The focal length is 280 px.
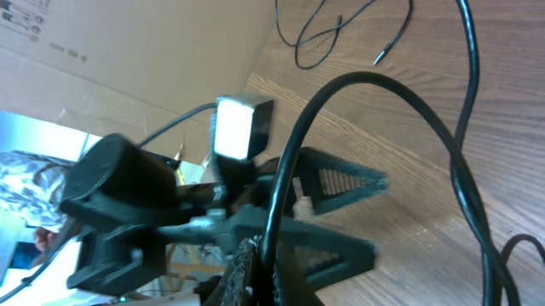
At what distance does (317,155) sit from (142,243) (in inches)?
6.60

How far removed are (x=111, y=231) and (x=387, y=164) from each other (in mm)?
390

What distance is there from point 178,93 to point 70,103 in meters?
0.284

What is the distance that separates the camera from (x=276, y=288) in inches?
2.48

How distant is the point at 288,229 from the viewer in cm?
15.1

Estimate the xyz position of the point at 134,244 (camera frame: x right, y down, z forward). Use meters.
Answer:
(-0.113, 0.077, 0.229)

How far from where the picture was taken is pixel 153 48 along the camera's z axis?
0.772 metres

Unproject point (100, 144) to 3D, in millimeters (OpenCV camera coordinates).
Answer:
(-132, -6, 214)

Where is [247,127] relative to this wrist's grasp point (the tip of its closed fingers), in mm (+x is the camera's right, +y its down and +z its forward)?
(-15, -50, 88)

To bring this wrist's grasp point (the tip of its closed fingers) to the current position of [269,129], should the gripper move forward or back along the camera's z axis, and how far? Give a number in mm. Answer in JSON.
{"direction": "forward", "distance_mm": 120}

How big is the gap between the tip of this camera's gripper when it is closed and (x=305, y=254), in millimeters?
71

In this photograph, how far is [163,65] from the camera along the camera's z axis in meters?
0.801

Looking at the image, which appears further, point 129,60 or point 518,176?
point 129,60

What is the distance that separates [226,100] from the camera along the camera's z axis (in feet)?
0.599

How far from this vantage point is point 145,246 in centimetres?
23.3

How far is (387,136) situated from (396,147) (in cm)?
2.6

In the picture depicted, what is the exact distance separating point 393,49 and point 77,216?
52.3 centimetres

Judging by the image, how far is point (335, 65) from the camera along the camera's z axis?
0.608 meters

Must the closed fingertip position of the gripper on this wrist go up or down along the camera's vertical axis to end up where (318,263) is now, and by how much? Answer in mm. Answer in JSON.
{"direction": "down", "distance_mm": 29}

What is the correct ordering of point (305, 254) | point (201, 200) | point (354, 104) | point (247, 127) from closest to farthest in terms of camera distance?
point (305, 254) < point (247, 127) < point (201, 200) < point (354, 104)

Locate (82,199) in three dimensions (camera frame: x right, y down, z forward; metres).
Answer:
(-0.127, 0.032, 0.185)

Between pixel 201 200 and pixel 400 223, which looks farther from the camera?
pixel 400 223

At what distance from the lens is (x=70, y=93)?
728 millimetres

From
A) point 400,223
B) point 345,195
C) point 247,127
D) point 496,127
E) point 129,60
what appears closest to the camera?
point 247,127

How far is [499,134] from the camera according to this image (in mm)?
338

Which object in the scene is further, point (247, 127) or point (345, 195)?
point (345, 195)

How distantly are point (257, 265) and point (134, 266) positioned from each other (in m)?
0.197
